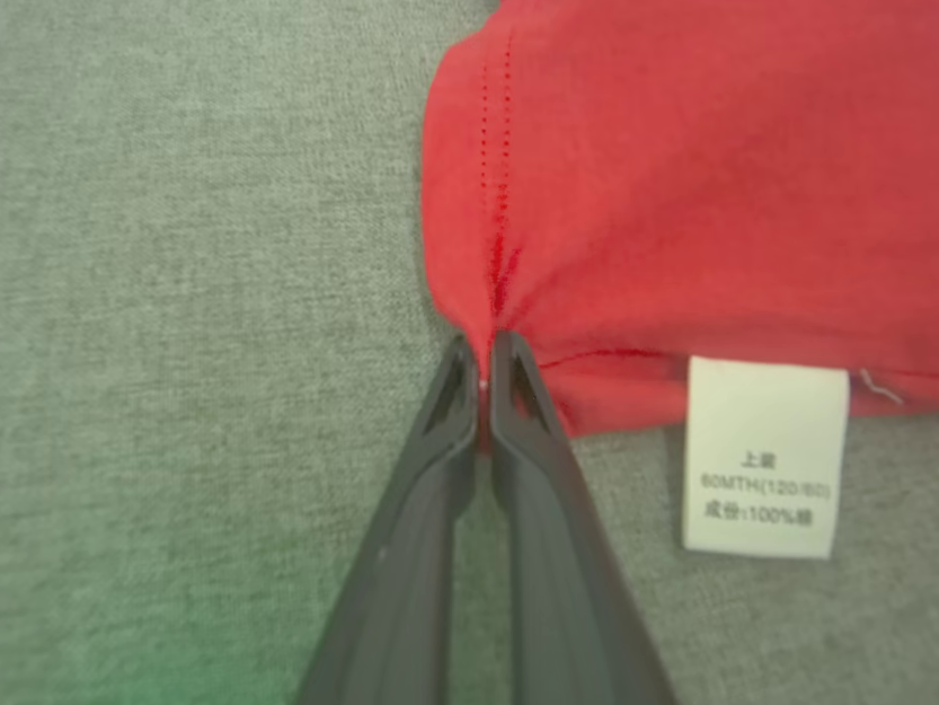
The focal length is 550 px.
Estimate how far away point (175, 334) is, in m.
0.097
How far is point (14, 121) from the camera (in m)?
0.112
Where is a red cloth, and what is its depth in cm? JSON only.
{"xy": [809, 151], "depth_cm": 10.7}
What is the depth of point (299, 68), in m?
0.129
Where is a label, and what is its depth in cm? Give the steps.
Location: (764, 408)
Edges: (754, 555), (770, 365)
Span in pixels = sqrt((770 - 754)**2 + (555 - 365)**2) = 191 px
Physical span ~ 3.3 cm
Distance = focal length * physical span / span in pixels = 550 * 3.3 / 191 = 9.5 cm
